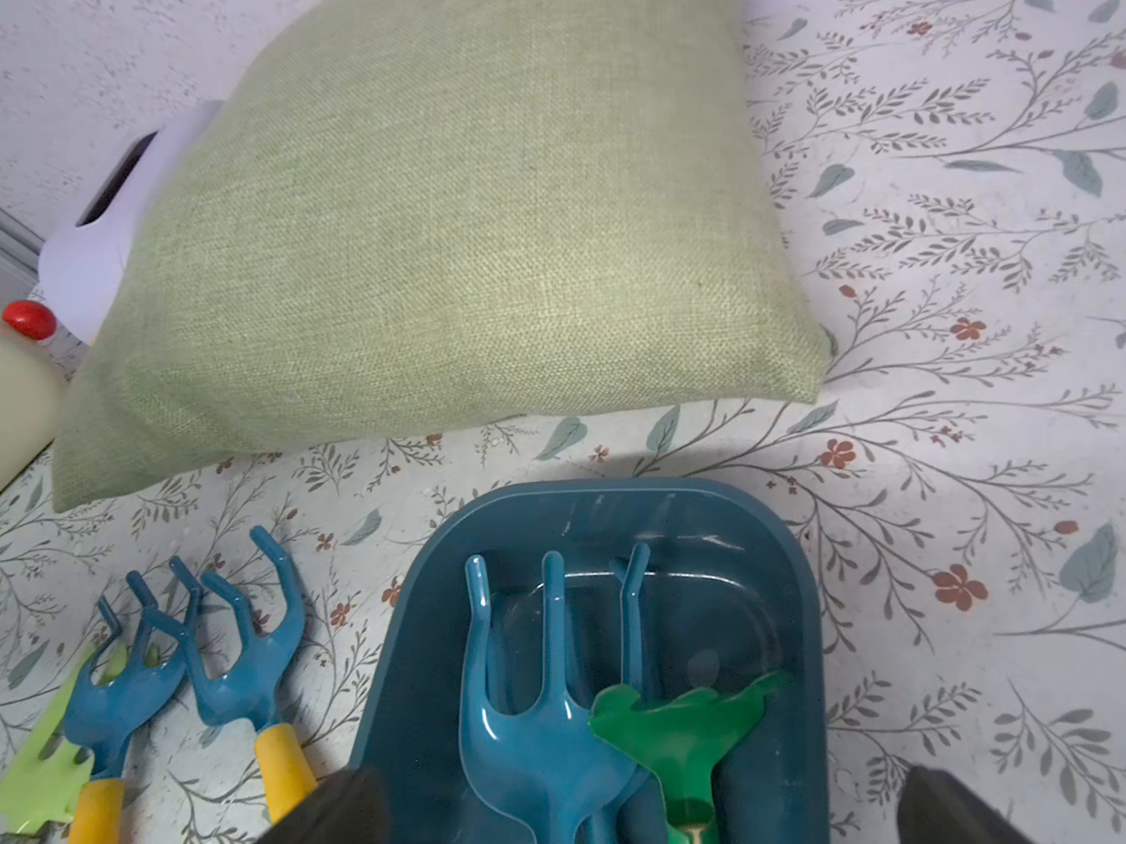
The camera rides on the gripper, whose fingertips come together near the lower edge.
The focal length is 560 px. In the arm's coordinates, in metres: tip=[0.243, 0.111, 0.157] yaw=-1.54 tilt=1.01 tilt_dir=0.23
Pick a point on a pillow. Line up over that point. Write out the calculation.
Pillow: pixel (460, 226)
Spot straight below the gripper: (758, 817)
Error right in the picture: about -0.090 m
Error up in the picture: about 0.204 m
Picture right, in the arm's axes = (cos(yaw), sin(yaw)) = (cos(-1.54), sin(-1.54)) = (0.031, -1.000)
Picture up, in the arm's axes = (-sin(yaw), cos(yaw)) = (1.000, 0.031)
Move = error right * picture right + error up * picture up = -0.090 * (0.031, -1.000) + 0.204 * (1.000, 0.031) = (0.201, 0.096) m
Goal = tip + move = (0.243, 0.111) + (0.201, 0.096) = (0.444, 0.207) m
Length of the move = sqrt(0.201^2 + 0.096^2) = 0.223 m
Lined up to begin with (within 0.02 m)? 0.223 >= 0.02, so no
